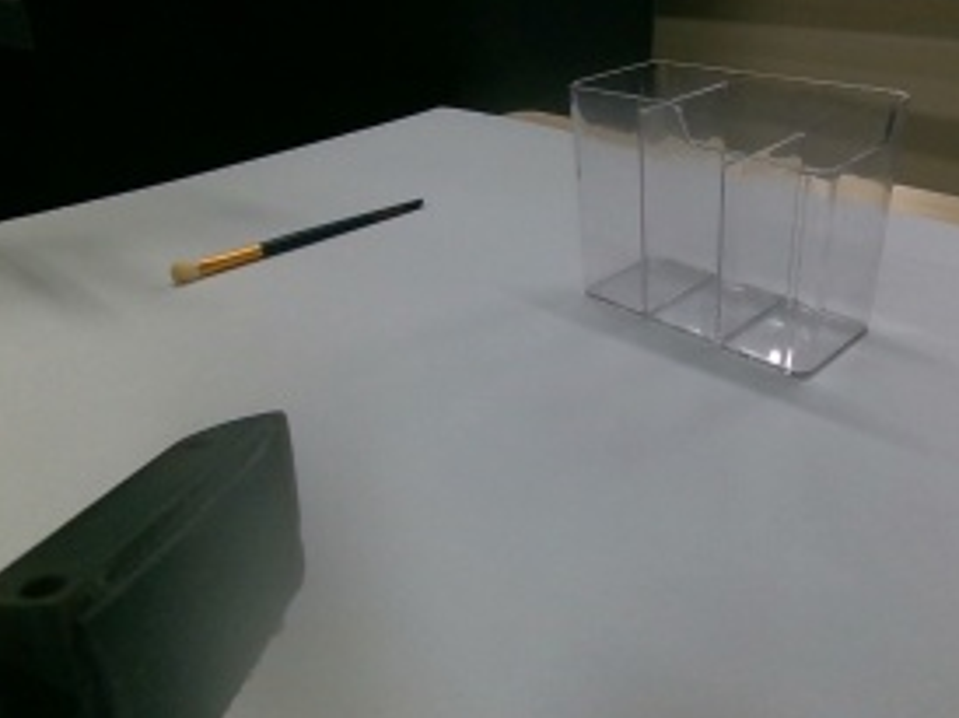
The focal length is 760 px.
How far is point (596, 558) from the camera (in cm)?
22.8
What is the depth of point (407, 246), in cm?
44.1
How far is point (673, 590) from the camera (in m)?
0.22
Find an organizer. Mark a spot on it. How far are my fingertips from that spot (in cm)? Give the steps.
Where the fingertips would meet: at (654, 431), depth ≈ 11.2 cm
Organizer: at (736, 159), depth ≈ 27.8 cm
Ahead = object depth − fingertip depth = 27.8 − 11.2 = 16.6 cm
Right of the fingertips ≈ 4.3 cm
Down from the fingertips ≈ -9.0 cm
Straight-line distance = √(ahead² + right² + down²) = √(16.6² + 4.3² + (-9.0)²) = 19.4 cm
